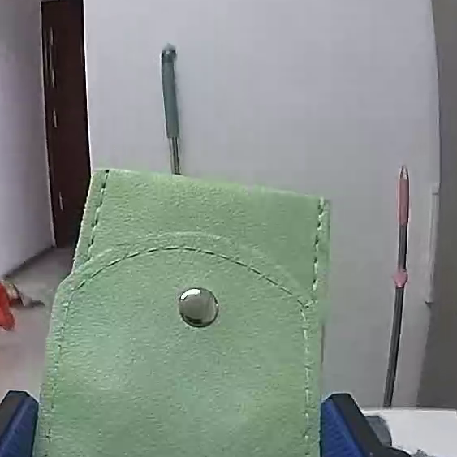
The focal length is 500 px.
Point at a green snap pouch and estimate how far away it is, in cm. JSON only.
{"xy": [186, 330], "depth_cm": 12.1}
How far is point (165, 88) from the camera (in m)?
1.235
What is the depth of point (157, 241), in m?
0.130
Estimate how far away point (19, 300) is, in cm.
285.3
